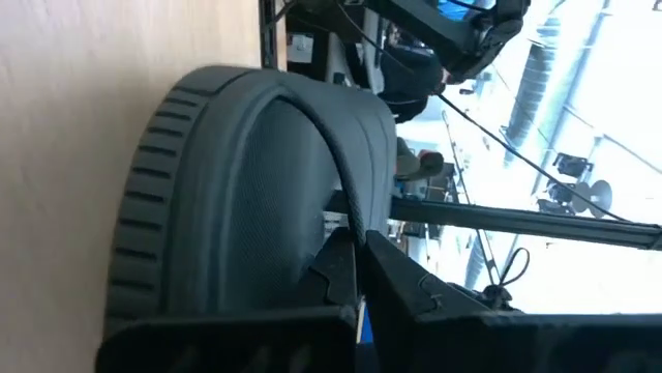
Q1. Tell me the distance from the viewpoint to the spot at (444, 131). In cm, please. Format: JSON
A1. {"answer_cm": 392.8}

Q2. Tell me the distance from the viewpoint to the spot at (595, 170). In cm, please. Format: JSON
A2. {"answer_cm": 321.2}

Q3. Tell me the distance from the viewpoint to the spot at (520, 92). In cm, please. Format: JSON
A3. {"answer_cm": 364.1}

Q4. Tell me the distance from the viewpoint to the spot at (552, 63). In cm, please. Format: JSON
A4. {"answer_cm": 346.6}

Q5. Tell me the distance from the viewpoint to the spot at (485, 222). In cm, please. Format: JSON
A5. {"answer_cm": 61.5}

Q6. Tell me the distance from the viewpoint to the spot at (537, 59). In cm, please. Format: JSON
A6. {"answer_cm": 351.4}

